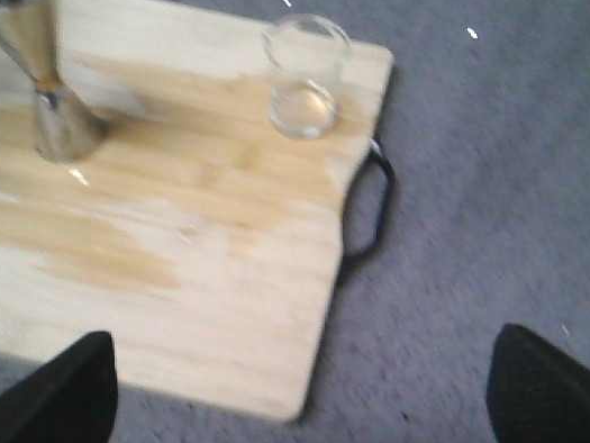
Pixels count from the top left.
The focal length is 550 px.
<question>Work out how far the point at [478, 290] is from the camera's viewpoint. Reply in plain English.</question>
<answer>In camera coordinates, the point at [478, 290] has a depth of 31.7 cm.</answer>
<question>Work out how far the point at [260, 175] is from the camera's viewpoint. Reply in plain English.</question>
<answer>In camera coordinates, the point at [260, 175] has a depth of 33.2 cm.</answer>
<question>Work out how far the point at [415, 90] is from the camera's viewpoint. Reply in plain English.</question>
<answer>In camera coordinates, the point at [415, 90] has a depth of 39.9 cm.</answer>
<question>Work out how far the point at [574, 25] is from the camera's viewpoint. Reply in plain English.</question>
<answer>In camera coordinates, the point at [574, 25] has a depth of 44.6 cm.</answer>
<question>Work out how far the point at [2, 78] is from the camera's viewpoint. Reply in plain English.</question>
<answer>In camera coordinates, the point at [2, 78] has a depth of 36.4 cm.</answer>
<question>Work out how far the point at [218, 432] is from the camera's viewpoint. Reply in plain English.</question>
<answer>In camera coordinates, the point at [218, 432] has a depth of 27.0 cm.</answer>
